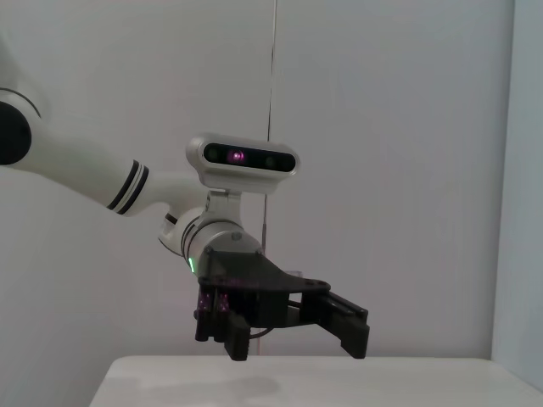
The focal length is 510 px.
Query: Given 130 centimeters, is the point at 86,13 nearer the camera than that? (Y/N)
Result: Y
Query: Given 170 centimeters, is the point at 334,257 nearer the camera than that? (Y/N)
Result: Y
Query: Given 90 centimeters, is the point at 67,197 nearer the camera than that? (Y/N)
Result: Y
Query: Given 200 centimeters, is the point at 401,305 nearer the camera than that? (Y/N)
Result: Y
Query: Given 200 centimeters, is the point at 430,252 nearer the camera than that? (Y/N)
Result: Y
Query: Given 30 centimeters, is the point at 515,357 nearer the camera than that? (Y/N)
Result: N
